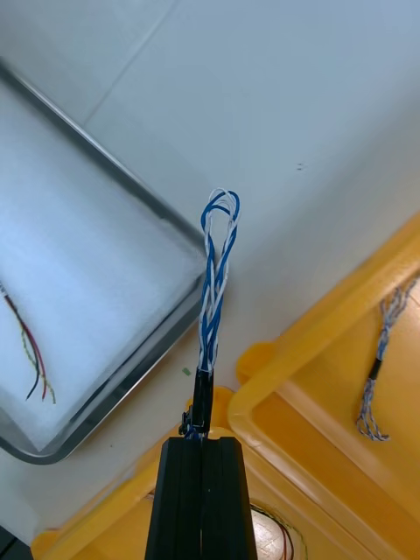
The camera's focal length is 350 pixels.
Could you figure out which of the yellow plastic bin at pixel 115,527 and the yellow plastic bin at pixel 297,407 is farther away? yellow plastic bin at pixel 115,527
